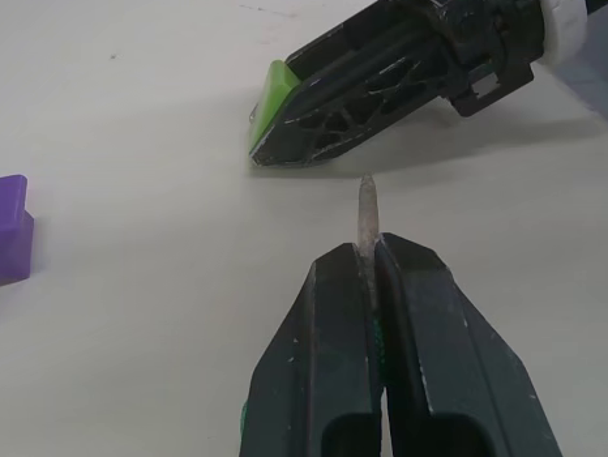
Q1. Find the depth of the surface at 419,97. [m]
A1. 0.170 metres

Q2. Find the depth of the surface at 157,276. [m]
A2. 0.163 metres

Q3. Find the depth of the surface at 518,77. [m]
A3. 0.170 metres

